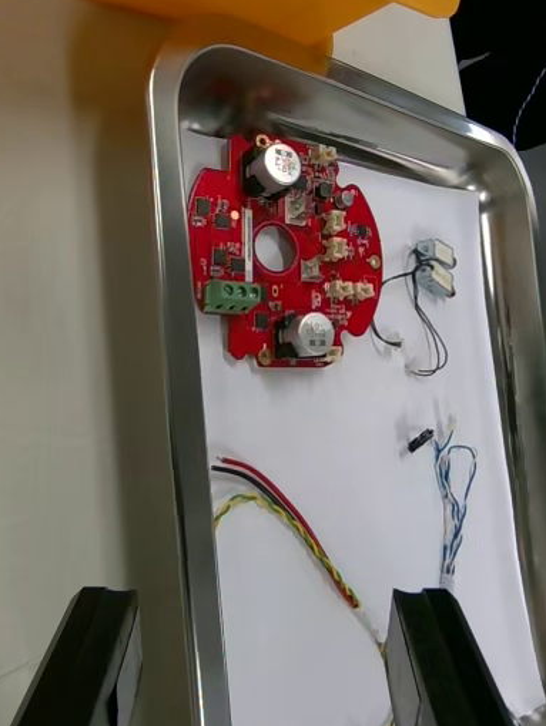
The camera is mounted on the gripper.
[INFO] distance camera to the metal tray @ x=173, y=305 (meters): 0.162
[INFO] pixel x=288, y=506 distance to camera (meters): 0.221
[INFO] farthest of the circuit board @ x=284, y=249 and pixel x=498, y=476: pixel x=498, y=476
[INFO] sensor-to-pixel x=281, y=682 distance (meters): 0.215
